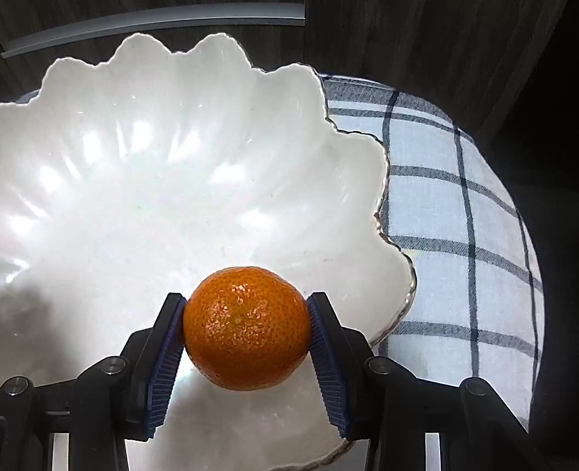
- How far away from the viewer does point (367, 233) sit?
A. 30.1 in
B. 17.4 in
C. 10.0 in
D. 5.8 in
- D.
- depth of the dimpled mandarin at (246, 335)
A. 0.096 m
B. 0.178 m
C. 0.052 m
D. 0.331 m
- A.
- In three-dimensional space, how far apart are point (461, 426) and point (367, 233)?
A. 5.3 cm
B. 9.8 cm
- B.
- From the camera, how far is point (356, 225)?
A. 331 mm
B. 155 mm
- B.
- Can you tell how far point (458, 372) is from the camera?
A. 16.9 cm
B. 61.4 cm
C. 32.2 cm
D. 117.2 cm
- A.
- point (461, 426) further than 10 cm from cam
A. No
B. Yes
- A.
